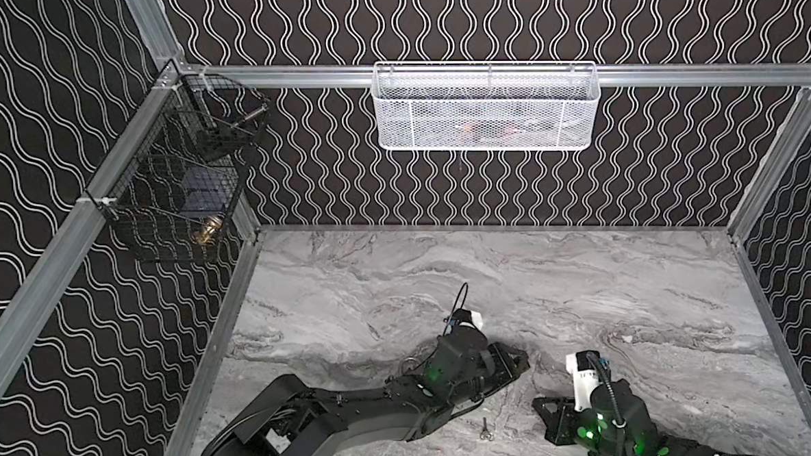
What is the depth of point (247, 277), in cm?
115.2
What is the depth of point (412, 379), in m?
0.727
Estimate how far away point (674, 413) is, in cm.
93.5
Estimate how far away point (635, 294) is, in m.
1.116
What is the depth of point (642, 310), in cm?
108.5
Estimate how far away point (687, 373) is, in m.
0.991
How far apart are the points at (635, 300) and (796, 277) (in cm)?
32.1
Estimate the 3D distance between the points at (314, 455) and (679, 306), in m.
0.867
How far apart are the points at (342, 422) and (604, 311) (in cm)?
71.4
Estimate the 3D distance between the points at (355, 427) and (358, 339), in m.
0.525
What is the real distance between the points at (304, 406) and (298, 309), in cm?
60.6
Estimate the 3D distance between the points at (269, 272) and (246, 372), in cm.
25.4
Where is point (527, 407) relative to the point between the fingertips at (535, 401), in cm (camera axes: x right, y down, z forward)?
-0.4, 3.0, 7.8
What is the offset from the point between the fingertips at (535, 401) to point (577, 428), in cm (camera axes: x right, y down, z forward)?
4.8, 1.6, -10.7
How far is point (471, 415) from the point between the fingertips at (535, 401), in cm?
13.3
